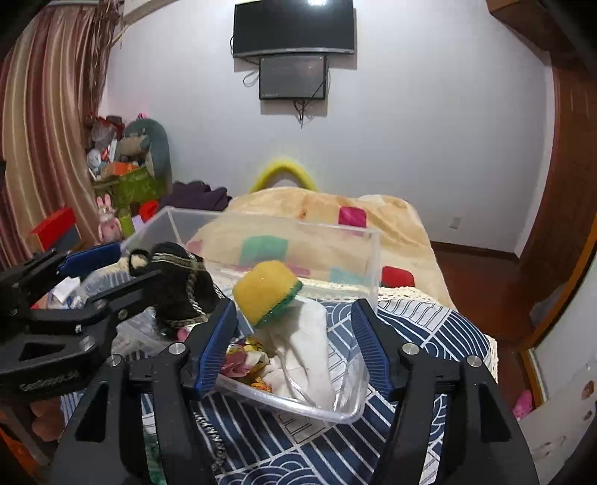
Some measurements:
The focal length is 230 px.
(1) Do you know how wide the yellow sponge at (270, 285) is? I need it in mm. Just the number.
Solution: 47
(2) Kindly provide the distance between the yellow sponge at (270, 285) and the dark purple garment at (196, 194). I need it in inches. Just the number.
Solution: 31.3
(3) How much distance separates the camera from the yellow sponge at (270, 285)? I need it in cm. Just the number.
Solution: 16.2
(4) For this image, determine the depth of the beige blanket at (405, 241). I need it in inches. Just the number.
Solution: 24.6
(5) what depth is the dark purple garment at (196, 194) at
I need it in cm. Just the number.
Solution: 83.0
